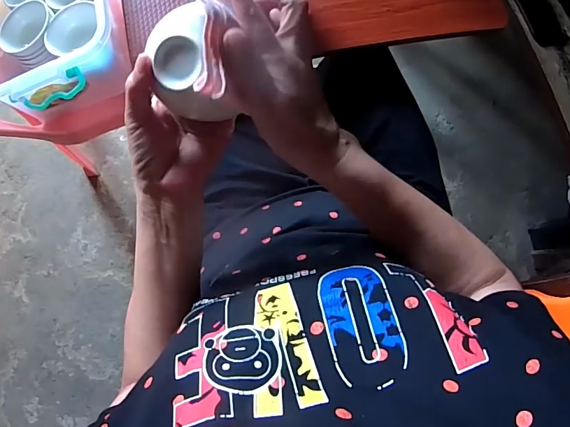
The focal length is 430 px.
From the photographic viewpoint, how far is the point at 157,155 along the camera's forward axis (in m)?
0.32

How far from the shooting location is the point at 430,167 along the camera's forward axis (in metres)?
0.59

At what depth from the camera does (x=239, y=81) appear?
0.917 feet

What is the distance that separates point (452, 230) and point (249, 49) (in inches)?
8.81

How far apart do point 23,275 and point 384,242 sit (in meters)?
1.07

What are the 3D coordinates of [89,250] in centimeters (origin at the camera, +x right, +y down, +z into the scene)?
(-51.8, 10.3, 105.7)

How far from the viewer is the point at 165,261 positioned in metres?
0.36

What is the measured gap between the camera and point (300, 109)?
28.9cm

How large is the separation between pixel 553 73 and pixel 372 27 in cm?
34.0

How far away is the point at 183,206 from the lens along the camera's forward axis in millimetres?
347

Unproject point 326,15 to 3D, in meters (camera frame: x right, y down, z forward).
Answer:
(0.062, -0.279, 0.560)

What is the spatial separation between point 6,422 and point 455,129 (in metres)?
1.57

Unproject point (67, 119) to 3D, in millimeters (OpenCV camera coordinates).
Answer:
(-354, -152, 627)

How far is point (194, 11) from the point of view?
0.938 feet

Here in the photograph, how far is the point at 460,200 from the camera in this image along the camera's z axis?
1.12 metres

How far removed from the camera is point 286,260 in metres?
0.42
